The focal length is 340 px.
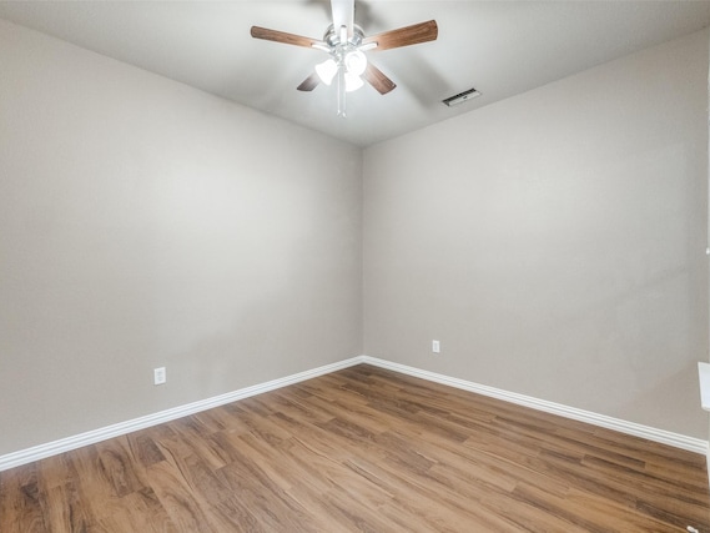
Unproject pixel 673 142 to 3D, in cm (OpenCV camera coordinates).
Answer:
(200, -78, 220)

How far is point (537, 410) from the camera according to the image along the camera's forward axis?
2.73 m

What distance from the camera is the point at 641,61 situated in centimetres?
230

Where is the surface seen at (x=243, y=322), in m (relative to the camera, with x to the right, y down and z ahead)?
(-0.99, 0.50, 3.00)

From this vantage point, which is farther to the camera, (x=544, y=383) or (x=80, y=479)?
(x=544, y=383)

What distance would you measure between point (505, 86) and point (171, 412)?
11.9 feet

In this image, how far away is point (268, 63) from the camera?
7.80ft

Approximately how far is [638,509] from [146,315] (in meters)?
3.07

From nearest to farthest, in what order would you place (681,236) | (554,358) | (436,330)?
(681,236)
(554,358)
(436,330)

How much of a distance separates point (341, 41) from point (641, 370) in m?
2.80

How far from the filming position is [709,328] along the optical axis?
2064 millimetres

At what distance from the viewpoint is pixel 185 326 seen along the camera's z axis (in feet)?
8.65

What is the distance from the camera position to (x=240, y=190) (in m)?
2.98

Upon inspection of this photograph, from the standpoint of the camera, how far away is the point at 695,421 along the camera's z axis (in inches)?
83.9

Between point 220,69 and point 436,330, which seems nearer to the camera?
point 220,69

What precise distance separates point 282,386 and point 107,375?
144cm

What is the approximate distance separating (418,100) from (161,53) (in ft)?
6.43

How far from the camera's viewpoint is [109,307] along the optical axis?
228cm

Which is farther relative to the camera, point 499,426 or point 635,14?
point 499,426

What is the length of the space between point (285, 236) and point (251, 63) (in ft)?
4.84

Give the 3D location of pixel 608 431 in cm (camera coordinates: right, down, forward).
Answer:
(174, 113, 239)

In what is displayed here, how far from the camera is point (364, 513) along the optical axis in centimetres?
162

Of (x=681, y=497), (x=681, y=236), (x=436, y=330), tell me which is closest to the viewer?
(x=681, y=497)
